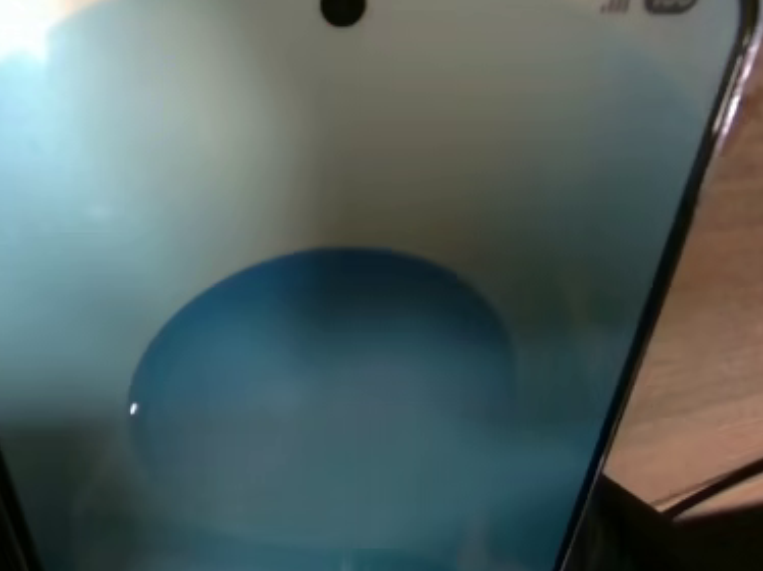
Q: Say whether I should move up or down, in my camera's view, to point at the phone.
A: Nudge it up.
